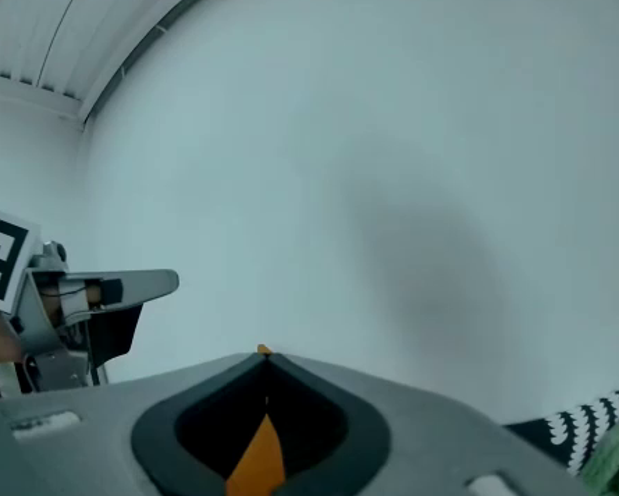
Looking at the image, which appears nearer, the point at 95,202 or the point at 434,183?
the point at 434,183

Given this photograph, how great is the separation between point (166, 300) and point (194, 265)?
0.691ft

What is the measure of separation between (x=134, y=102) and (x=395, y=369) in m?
1.761

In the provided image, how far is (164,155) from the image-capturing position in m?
0.684

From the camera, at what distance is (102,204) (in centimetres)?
92.9

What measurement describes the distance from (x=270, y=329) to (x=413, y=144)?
0.527 m

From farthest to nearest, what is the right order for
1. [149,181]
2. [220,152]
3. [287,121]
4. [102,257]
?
[102,257] → [149,181] → [220,152] → [287,121]

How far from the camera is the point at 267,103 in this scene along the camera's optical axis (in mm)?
525

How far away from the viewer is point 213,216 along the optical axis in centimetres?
57.1

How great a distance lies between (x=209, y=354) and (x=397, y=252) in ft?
1.935

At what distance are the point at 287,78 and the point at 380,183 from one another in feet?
1.342

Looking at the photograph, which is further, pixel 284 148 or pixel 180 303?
pixel 180 303

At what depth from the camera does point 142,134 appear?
0.773 metres

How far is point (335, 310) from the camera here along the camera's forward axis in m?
0.446

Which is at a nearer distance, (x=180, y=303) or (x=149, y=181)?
(x=180, y=303)

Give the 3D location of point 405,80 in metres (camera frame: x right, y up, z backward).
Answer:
(0.237, 0.380, -0.404)

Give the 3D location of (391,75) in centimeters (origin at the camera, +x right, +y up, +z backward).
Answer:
(21.0, 40.0, -41.5)

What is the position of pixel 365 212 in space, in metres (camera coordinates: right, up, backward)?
(0.116, 0.073, -0.436)

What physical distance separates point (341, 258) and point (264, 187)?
10.30 inches

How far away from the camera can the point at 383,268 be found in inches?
16.54

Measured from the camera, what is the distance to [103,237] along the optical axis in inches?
34.99

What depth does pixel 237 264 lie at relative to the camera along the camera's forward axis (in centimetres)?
53.6

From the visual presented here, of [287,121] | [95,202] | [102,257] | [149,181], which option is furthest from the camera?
[95,202]
